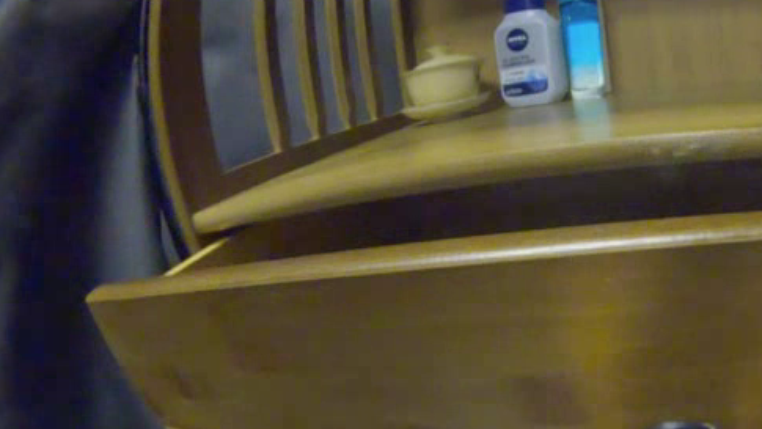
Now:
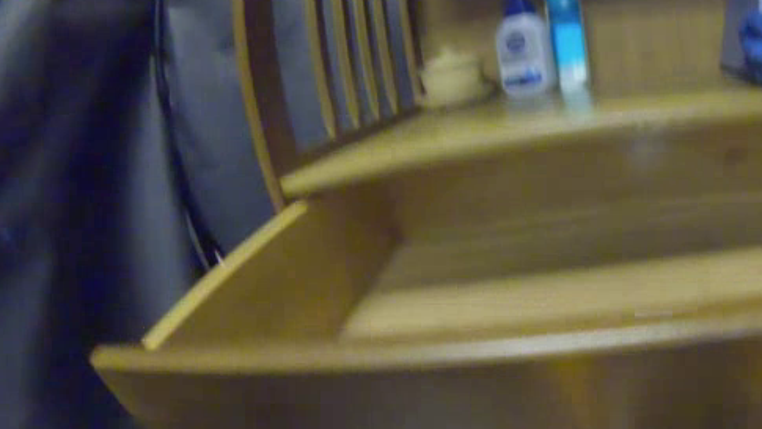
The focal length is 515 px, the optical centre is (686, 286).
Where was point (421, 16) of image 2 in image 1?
[415, 12]
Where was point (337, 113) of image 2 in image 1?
[285, 123]
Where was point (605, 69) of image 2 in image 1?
[629, 77]
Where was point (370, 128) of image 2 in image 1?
[335, 141]
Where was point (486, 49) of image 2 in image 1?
[484, 49]
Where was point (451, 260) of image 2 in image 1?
hidden
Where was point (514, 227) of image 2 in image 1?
hidden
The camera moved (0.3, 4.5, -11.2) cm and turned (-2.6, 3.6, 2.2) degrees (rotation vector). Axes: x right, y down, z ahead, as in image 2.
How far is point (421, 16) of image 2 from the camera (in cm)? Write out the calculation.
Same point in image 1: (415, 12)
Lens distortion: too large to triangulate
Estimated depth ~ 50.3 cm
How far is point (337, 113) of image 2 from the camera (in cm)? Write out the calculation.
Same point in image 1: (285, 123)
Lens distortion: too large to triangulate
Estimated depth ~ 35.7 cm
